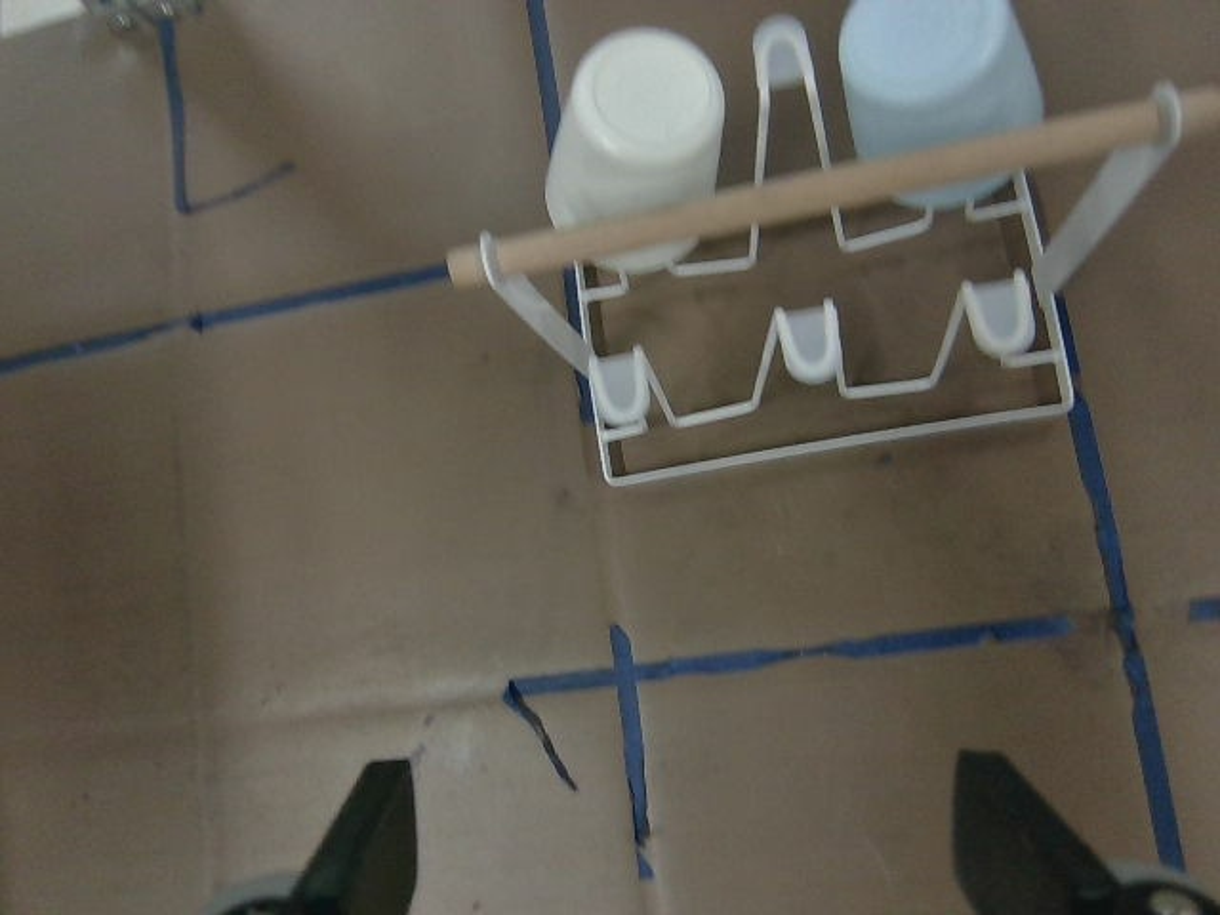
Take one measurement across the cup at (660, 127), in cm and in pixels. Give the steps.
True size: about 6.6 cm
Endpoints: (559, 127), (721, 127)
Size in the image = 721 - 559 = 162 px
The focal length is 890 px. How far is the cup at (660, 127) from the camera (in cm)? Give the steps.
Distance from the camera = focal length * true size / size in the image = 890 * 6.6 / 162 = 36.3 cm
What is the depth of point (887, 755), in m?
0.427
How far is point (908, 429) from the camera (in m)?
0.432
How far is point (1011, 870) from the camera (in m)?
0.124
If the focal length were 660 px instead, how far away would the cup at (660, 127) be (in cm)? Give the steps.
Distance from the camera = focal length * true size / size in the image = 660 * 6.6 / 162 = 26.9 cm
